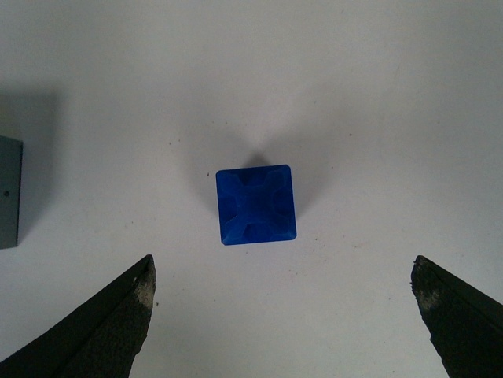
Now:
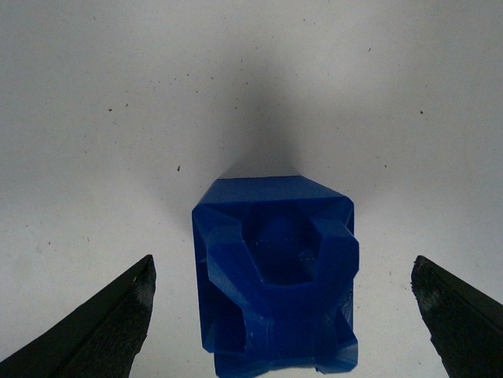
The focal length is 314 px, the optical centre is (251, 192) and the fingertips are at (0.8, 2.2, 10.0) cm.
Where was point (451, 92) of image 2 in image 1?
[367, 122]
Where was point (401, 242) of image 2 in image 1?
[348, 215]
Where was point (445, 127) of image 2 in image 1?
[366, 142]
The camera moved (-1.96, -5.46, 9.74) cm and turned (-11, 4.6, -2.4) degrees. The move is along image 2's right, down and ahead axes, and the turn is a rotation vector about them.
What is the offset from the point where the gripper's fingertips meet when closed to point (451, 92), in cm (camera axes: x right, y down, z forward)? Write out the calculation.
In image 1: (367, 122)
Lens distortion: small
Without the rotation = (367, 122) rotated by (11, -4.6, 2.4) degrees = (349, 63)
Shift in x = 349 - 451 = -102 px
Pixels from centre = 349 - 251 = 98 px
Depth = (focal length * move right - pixels from centre * move ahead) / shift = (314 * (-1.96) - 98 * 9.74) / (-102) = (-615.44 - 954.52) / (-102) = -1569.96 / (-102) = 15.4 cm
Right of the camera = (x - centre x) * depth / focal length = (451 - 251) * 15.4 / 314 = 9.8 cm
Down from the camera = (y - centre y) * depth / focal length = (92 - 192) * 15.4 / 314 = -4.9 cm
From the fingertips = (right, down, depth) - fingertips = (9.8, -4.9, 15.4) - (0.8, 2.2, 10.0) = (9.0, -7.1, 5.4) cm
Is that point where the fingertips would close? no
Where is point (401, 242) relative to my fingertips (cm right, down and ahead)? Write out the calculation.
In image 1: (348, 215)
Lens distortion: small
Without the rotation = (348, 215) rotated by (11, -4.6, 2.4) degrees = (321, 158)
Shift in y = 158 - 242 = -84 px
Pixels from centre = 158 - 192 = -34 px
Depth = (focal length * move down - pixels from centre * move ahead) / shift = (314 * (-5.46) - (-34) * 9.74) / (-84) = (-1714.44 - (-331.16)) / (-84) = -1383.28 / (-84) = 16.5 cm
Right of the camera = (x - centre x) * depth / focal length = (401 - 251) * 16.5 / 314 = 7.9 cm
Down from the camera = (y - centre y) * depth / focal length = (242 - 192) * 16.5 / 314 = 2.6 cm
From the fingertips = (right, down, depth) - fingertips = (7.9, 2.6, 16.5) - (0.8, 2.2, 10.0) = (7.1, 0.4, 6.5) cm
Is that point where the fingertips would close? no
